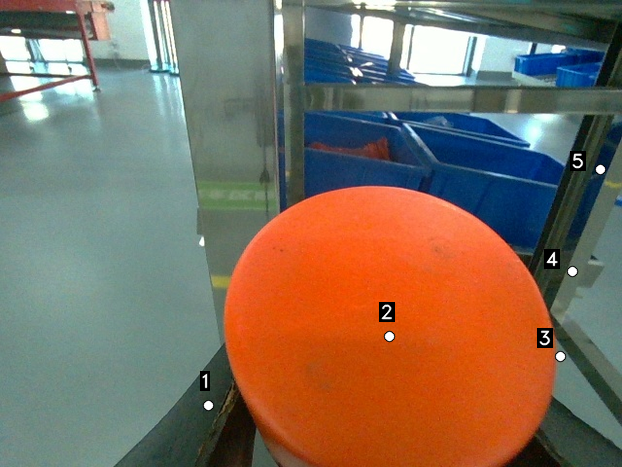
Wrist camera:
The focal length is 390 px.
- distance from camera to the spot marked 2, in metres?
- 0.064 metres
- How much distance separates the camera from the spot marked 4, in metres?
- 0.811 metres
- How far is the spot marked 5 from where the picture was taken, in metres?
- 0.725 metres
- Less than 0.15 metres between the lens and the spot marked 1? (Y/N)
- Y
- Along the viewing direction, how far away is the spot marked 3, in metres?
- 1.018 metres
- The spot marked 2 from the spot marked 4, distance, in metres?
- 0.913 metres
